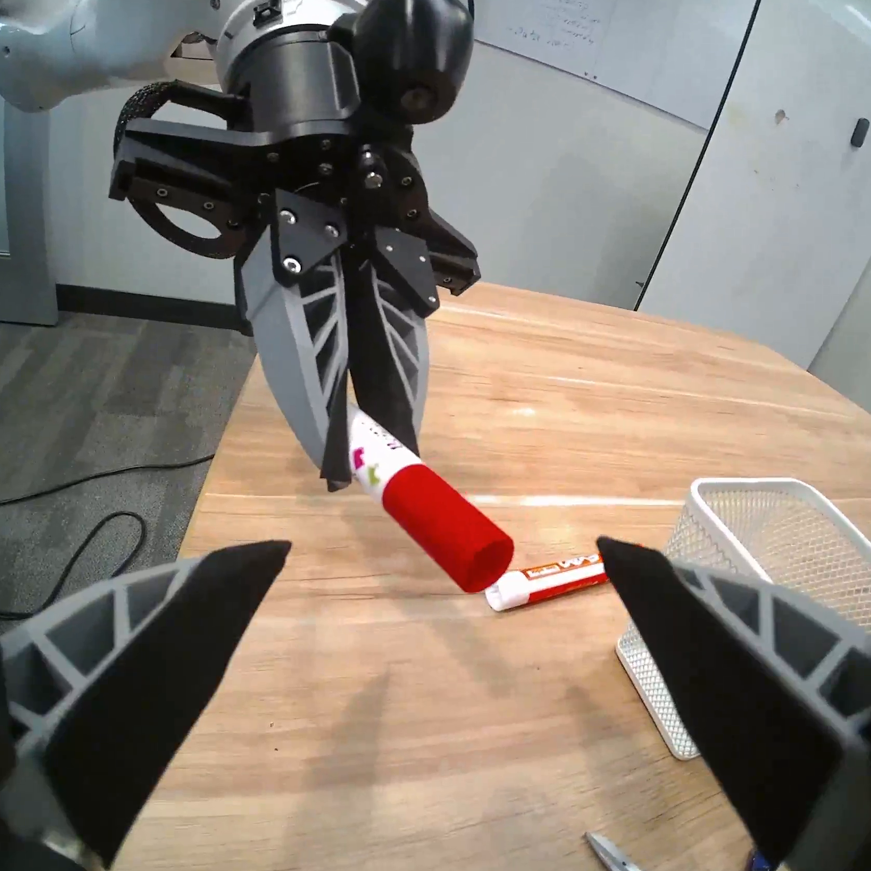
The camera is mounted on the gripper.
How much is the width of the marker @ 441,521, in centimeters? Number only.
1.6

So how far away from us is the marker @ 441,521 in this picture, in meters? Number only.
0.120

